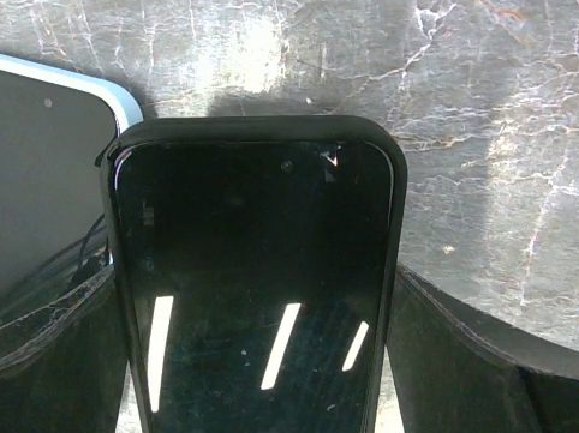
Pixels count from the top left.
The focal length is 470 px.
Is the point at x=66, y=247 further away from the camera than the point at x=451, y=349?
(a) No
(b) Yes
(b)

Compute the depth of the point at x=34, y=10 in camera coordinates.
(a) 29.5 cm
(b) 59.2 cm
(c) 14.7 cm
(c)

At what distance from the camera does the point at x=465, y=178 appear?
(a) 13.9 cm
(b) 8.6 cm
(a)

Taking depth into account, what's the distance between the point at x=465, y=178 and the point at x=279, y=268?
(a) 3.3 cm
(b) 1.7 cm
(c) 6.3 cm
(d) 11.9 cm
(c)

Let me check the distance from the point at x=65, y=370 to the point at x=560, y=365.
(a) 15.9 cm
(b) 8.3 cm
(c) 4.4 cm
(b)

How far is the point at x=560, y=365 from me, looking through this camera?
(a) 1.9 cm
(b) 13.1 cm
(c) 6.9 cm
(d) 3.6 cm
(c)

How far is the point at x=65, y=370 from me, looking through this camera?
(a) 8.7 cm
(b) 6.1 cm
(a)

